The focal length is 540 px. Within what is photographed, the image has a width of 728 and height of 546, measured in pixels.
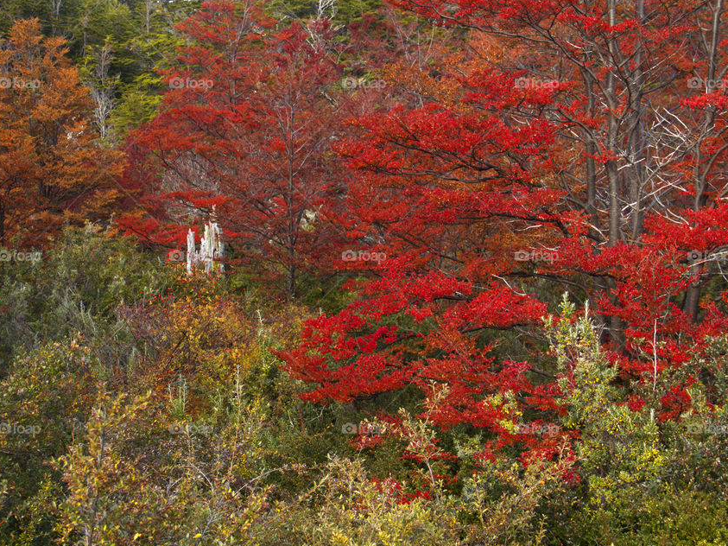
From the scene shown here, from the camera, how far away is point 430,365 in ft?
18.7

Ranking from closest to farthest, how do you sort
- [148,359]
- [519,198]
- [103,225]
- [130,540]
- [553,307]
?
[130,540] → [519,198] → [148,359] → [553,307] → [103,225]

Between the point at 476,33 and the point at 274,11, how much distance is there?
62.0 feet

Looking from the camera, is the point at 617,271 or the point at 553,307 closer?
the point at 617,271

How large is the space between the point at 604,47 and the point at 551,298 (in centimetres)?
484

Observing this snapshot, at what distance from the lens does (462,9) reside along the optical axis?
625 centimetres

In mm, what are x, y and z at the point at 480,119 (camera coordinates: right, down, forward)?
(1405, -1851, 6627)

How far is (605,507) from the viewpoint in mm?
4349

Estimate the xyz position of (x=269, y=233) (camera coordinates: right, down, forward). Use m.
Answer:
(-1.89, -0.79, 10.89)

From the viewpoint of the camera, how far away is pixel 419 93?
42.7 feet

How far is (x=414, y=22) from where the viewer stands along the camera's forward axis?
60.7ft

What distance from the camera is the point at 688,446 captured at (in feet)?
13.9

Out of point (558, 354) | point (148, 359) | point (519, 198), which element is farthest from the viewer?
point (148, 359)

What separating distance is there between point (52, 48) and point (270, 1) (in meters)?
14.3

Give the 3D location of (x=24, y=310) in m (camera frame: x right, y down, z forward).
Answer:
(-5.63, 0.62, 8.86)

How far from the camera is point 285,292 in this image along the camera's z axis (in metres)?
11.4

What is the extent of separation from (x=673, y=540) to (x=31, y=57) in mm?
17724

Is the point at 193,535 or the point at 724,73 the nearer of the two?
the point at 193,535

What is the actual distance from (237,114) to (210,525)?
12.5 meters

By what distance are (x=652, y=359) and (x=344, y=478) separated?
10.0 feet

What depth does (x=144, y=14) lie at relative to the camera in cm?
3311

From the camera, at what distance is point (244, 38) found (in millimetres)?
21268

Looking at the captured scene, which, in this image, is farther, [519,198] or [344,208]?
[344,208]
